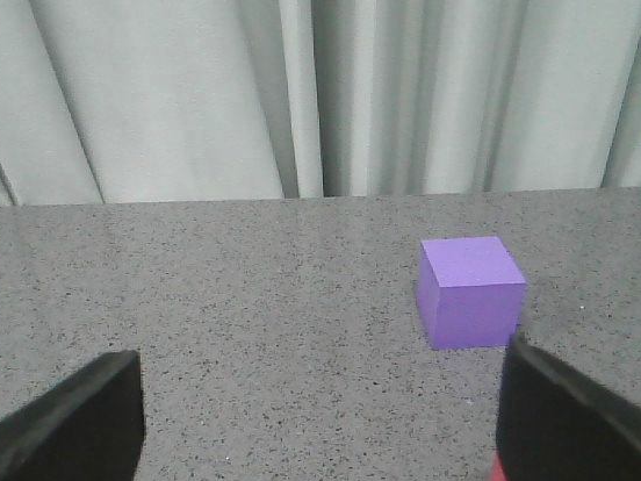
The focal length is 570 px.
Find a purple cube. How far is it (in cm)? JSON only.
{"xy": [470, 291], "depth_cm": 39.4}
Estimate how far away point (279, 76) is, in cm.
58.4
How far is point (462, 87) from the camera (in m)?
0.571
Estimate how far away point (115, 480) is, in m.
0.092
